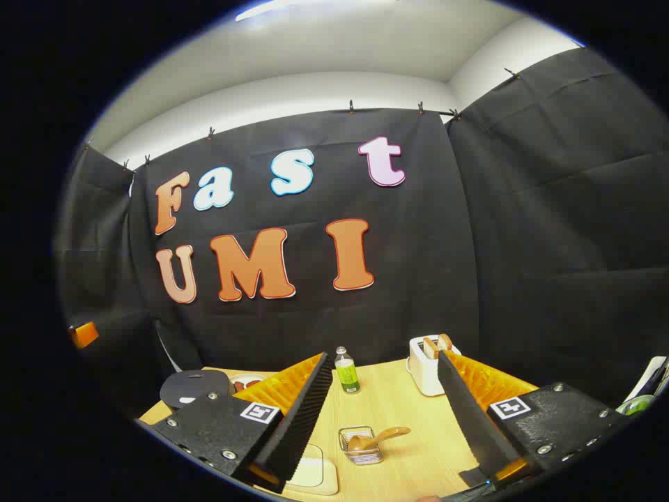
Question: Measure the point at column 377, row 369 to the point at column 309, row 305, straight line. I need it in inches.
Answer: 16.0 inches

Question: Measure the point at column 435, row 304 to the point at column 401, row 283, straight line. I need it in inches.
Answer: 7.6 inches

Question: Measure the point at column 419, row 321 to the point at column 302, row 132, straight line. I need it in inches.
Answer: 44.5 inches

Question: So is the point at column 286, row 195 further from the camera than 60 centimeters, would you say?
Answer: Yes

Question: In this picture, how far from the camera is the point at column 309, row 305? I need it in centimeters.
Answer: 88.9 centimeters

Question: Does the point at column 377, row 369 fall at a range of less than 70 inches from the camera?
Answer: Yes

